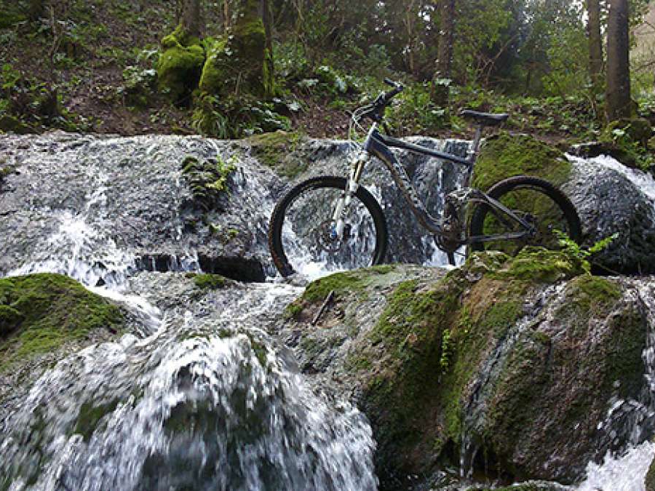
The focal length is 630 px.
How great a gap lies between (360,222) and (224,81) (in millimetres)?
5804

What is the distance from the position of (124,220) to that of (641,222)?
531cm

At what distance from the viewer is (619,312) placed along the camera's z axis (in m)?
3.09

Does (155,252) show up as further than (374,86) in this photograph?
No

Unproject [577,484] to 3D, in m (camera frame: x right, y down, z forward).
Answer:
(1.05, 1.01, 2.72)

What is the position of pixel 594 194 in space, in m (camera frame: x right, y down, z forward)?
(2.73, -0.52, 6.63)

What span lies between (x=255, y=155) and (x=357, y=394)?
5.36m

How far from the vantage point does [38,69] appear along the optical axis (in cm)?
1306

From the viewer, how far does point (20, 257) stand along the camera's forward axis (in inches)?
225

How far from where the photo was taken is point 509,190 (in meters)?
6.11

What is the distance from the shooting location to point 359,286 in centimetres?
436

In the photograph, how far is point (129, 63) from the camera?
46.6ft

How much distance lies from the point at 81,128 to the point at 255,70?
3.12 metres

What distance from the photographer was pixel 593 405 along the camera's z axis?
289cm

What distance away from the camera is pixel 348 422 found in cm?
319

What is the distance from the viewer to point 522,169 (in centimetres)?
715

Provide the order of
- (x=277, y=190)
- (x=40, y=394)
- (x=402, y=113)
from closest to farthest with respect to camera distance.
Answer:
(x=40, y=394), (x=277, y=190), (x=402, y=113)

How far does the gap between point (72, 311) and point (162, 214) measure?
3.07m

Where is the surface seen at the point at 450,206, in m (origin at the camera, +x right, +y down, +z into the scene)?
(1.14, -0.36, 5.92)

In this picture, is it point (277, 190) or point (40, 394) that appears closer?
point (40, 394)

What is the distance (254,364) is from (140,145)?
5458 millimetres

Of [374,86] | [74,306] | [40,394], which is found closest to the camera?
[40,394]

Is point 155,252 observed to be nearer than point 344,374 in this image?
No
